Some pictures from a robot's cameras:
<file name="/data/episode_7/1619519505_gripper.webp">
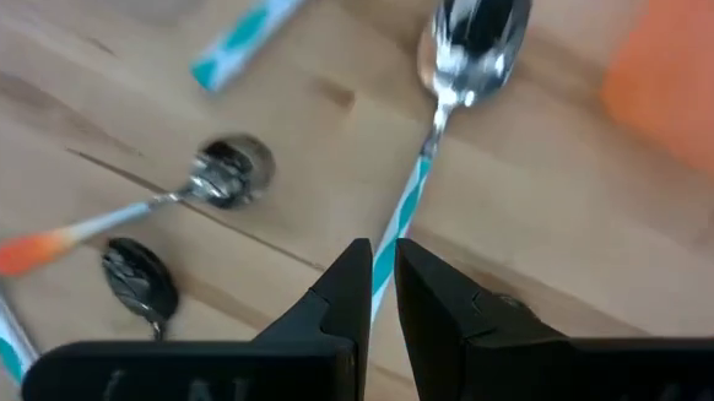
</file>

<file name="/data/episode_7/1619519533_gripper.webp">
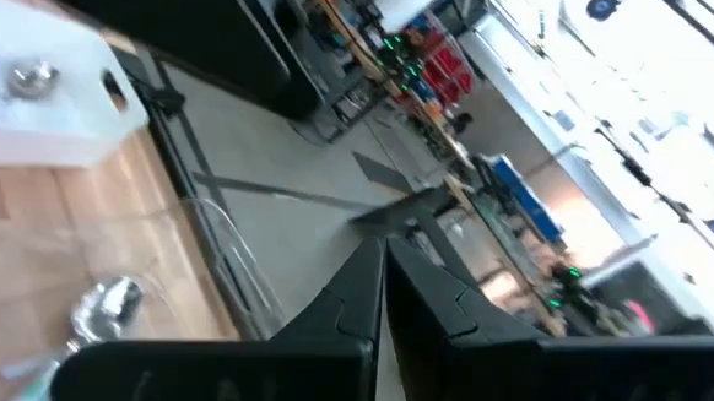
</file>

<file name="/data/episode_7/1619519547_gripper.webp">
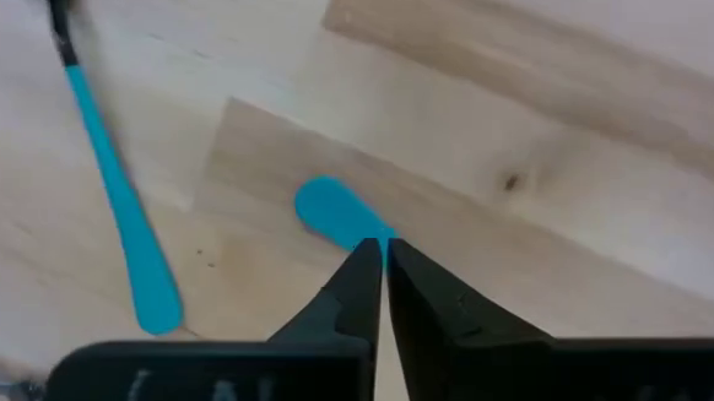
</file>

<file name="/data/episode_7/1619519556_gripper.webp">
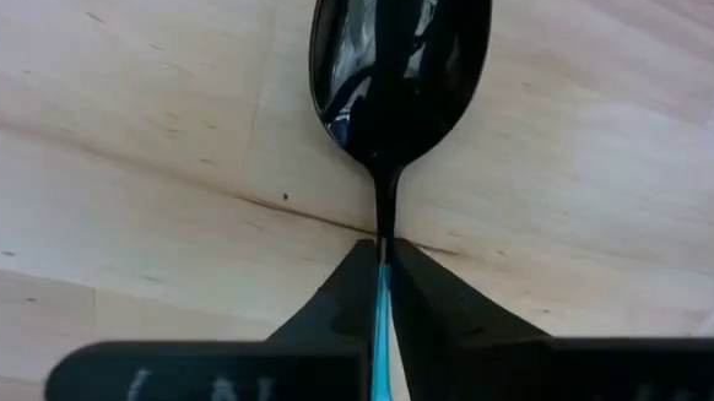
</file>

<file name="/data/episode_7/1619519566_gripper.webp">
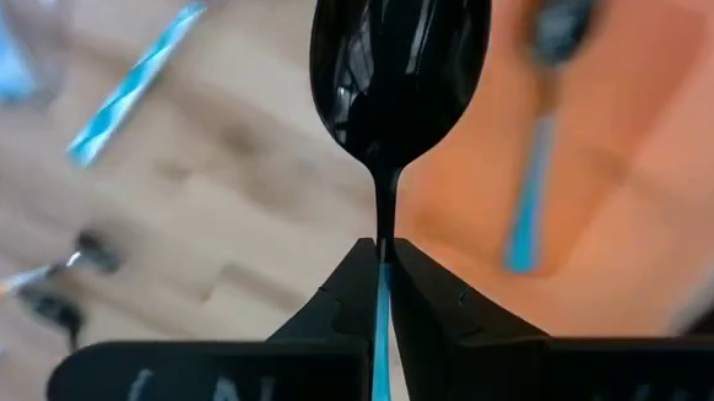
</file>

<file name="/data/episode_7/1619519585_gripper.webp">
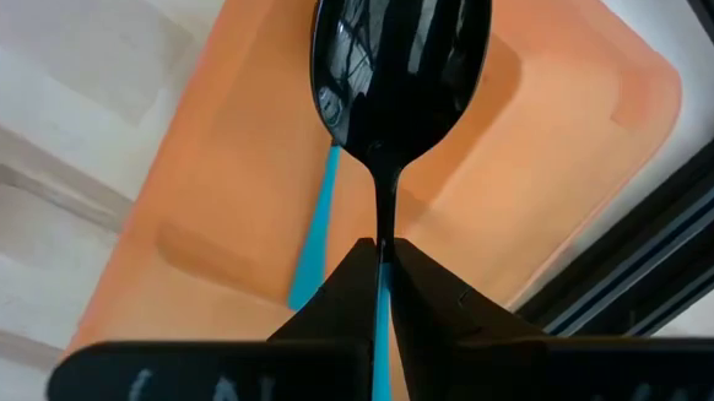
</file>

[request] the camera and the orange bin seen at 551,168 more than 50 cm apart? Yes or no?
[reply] No
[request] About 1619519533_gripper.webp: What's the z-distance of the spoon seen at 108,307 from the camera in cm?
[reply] 32 cm
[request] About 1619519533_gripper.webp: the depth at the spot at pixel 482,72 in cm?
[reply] 506 cm
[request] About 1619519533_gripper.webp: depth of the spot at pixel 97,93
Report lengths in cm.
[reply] 43 cm
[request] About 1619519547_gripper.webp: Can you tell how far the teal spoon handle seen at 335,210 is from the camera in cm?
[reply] 13 cm
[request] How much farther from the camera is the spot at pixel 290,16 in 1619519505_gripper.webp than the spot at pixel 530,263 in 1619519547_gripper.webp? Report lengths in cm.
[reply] 5 cm
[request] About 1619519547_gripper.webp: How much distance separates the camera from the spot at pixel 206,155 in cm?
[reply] 13 cm
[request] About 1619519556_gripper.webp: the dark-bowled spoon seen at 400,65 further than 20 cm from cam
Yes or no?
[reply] No
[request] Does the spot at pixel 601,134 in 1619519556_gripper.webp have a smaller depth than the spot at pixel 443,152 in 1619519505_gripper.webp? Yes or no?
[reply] Yes
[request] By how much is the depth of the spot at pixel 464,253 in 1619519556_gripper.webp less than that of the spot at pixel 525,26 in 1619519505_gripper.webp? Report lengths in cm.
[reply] 6 cm
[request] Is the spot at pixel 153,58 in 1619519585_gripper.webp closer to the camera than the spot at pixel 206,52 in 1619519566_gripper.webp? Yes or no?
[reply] Yes
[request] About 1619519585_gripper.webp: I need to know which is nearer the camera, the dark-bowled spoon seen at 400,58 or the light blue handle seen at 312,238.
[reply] The dark-bowled spoon
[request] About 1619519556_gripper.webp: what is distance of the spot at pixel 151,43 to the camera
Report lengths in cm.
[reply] 8 cm
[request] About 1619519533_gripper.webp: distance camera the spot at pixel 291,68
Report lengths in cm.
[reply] 13 cm
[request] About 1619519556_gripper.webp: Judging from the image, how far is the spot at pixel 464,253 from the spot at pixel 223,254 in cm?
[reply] 6 cm
